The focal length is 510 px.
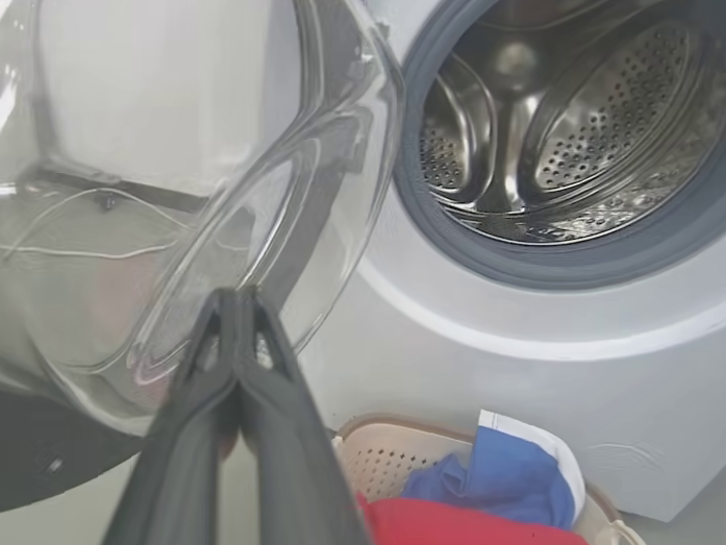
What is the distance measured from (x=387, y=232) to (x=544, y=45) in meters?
0.452

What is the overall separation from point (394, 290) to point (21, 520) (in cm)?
52.3

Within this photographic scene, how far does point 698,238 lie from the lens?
551mm

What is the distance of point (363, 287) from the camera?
592 millimetres

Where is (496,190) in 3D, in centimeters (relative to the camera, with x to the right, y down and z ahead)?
(22.6, -14.3, 94.5)

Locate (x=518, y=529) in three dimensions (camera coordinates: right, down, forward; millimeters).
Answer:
(150, 255, 539)

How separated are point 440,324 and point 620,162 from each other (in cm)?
44.3

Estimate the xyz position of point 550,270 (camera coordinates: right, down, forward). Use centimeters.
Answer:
(19.4, -0.2, 58.6)

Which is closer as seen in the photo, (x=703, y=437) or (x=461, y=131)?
(x=703, y=437)

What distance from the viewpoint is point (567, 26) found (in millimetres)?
797

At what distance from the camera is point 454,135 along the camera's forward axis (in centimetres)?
89.4

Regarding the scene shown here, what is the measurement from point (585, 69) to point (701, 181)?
34.8 centimetres

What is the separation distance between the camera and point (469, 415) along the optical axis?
0.676m

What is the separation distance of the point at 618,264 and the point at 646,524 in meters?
0.418

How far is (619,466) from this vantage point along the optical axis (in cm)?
69.6

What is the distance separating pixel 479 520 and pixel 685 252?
33.6 cm

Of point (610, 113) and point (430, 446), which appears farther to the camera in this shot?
point (610, 113)

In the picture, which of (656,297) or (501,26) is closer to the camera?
(656,297)

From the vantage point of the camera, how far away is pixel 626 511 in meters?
0.747

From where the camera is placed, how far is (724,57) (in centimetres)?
49.5

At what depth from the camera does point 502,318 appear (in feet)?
2.023
